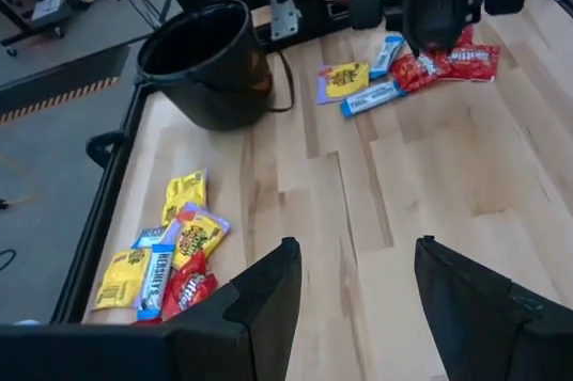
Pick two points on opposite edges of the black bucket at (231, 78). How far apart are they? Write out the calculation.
Real size ≈ 14.8 cm
Edges: (159, 88), (262, 51)
Size in the image = √((262 − 159)² + (88 − 51)²) = 109 px
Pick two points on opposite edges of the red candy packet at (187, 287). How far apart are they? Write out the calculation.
Real size ≈ 6.8 cm
Edges: (162, 313), (205, 270)
Size in the image = √((205 − 162)² + (313 − 270)²) = 61 px
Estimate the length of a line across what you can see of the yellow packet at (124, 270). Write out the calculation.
Real size ≈ 7.5 cm
Edges: (114, 306), (131, 249)
Size in the image = √((131 − 114)² + (306 − 249)²) = 59 px
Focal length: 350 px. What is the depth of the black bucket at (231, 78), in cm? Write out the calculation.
Distance from the camera = focal length × real size / size in the image = 350 × 14.8 / 109 = 47.5 cm
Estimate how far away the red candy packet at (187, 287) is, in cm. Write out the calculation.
Distance from the camera = focal length × real size / size in the image = 350 × 6.8 / 61 = 39.0 cm
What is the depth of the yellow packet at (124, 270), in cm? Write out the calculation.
Distance from the camera = focal length × real size / size in the image = 350 × 7.5 / 59 = 44.5 cm
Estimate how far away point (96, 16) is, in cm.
333.0
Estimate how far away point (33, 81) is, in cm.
291.2
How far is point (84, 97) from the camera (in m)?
2.530
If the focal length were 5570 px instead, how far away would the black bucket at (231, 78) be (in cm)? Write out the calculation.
Distance from the camera = focal length × real size / size in the image = 5570 × 14.8 / 109 = 756.3 cm
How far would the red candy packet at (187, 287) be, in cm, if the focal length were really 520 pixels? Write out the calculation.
Distance from the camera = focal length × real size / size in the image = 520 × 6.8 / 61 = 58.0 cm
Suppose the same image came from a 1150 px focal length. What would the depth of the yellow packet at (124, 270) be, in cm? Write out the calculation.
Distance from the camera = focal length × real size / size in the image = 1150 × 7.5 / 59 = 146.2 cm
